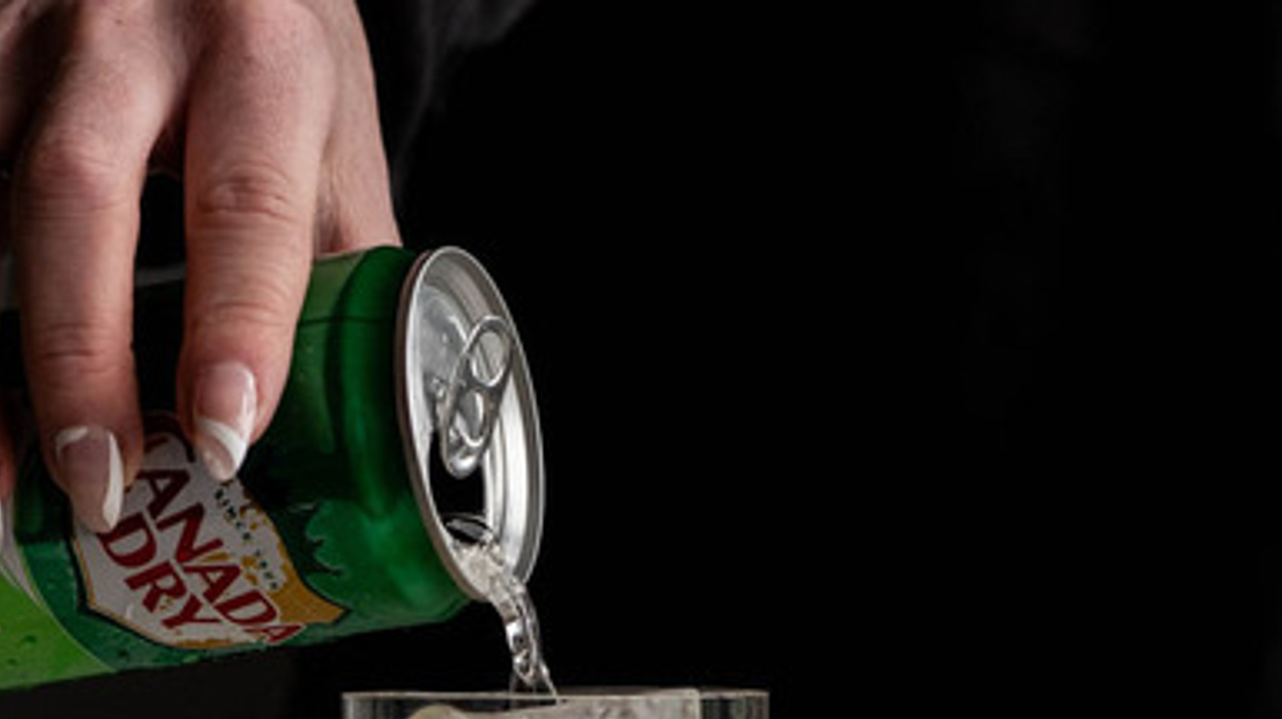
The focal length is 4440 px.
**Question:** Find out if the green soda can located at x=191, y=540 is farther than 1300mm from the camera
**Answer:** No

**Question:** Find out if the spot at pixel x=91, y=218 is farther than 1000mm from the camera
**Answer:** No

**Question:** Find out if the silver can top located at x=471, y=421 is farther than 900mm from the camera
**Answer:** No

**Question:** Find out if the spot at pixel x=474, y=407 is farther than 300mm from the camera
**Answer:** Yes

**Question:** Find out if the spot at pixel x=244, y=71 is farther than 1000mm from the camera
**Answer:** No

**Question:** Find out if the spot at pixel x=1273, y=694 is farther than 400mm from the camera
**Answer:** Yes

